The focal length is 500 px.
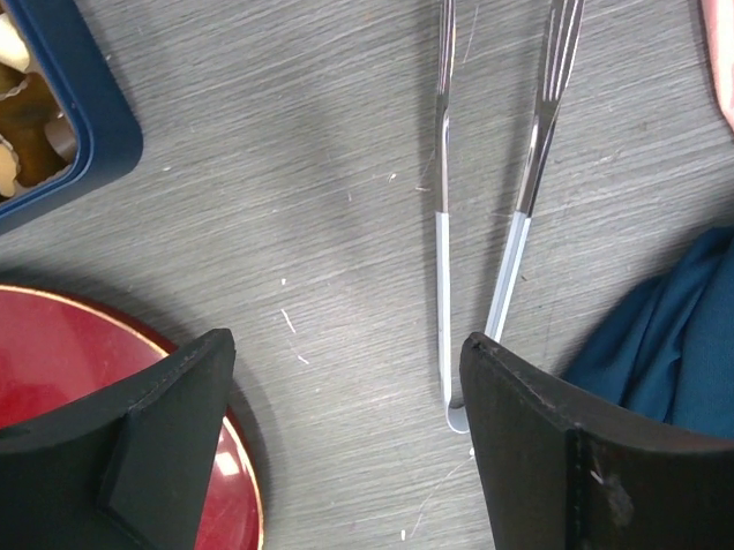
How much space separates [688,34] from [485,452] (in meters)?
0.253

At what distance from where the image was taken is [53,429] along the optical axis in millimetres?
74

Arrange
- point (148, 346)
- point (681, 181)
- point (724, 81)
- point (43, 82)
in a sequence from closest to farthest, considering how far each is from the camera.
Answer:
point (43, 82)
point (724, 81)
point (681, 181)
point (148, 346)

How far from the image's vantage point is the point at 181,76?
267mm

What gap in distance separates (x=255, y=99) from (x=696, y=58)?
0.230 metres

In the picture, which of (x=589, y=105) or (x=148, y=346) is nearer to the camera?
(x=589, y=105)

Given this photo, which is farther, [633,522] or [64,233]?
[64,233]

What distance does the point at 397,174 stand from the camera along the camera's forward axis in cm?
27.8

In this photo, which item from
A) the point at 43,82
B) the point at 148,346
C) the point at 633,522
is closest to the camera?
the point at 633,522

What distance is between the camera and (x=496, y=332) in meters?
0.299

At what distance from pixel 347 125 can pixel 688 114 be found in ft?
0.591

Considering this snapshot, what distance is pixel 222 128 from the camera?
10.75 inches

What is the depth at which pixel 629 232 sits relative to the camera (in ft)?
0.932

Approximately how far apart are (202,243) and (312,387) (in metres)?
0.111

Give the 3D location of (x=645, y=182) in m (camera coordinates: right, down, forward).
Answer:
(0.152, -0.051, 0.277)

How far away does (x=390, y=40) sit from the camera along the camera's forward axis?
26.1cm

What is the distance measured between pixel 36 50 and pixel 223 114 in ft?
0.292

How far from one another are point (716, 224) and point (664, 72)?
89 mm

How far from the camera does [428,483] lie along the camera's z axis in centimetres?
32.8

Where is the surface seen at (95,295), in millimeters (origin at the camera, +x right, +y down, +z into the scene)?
(-166, 13, 299)

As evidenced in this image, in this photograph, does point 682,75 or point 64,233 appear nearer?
point 682,75

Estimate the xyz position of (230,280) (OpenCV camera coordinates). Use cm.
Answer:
(-8.2, 0.3, 29.5)

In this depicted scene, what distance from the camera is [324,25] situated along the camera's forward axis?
25.9 cm
